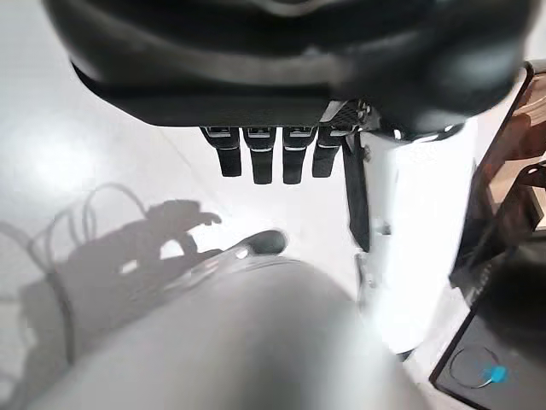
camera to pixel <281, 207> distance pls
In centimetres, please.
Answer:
The camera is 52.0 cm from pixel <281, 207>.
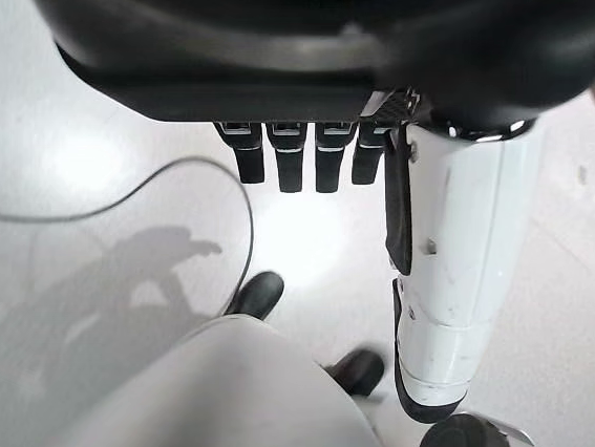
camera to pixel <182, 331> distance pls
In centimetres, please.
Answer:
The camera is 55.5 cm from pixel <182, 331>.
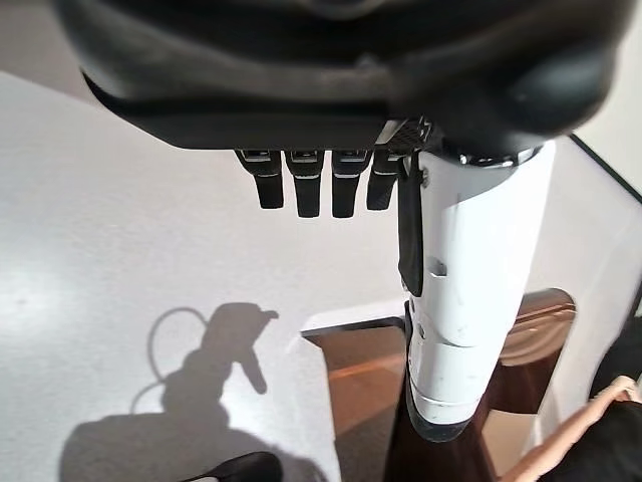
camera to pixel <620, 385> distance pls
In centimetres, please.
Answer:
The camera is 32.1 cm from pixel <620, 385>.
